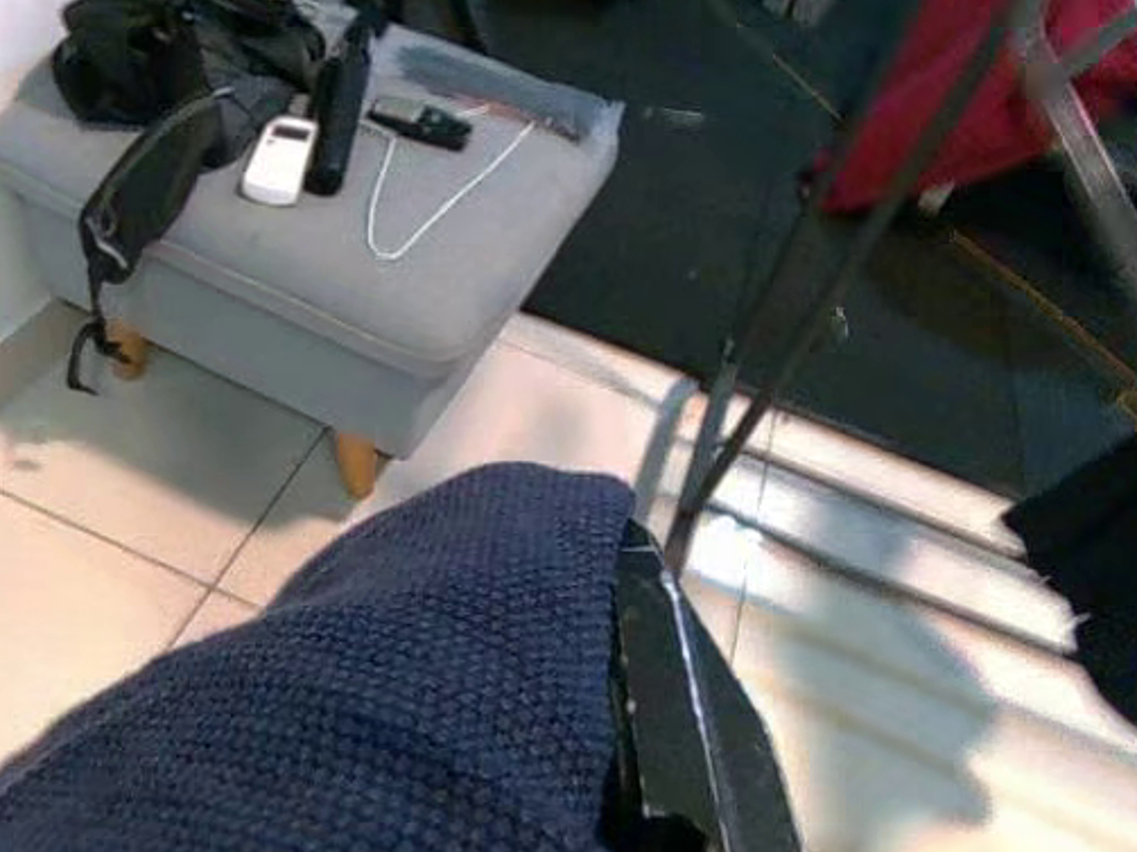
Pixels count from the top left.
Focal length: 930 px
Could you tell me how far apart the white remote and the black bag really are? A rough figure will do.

17 centimeters

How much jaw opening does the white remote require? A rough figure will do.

6 centimeters

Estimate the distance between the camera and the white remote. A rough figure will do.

92 centimeters

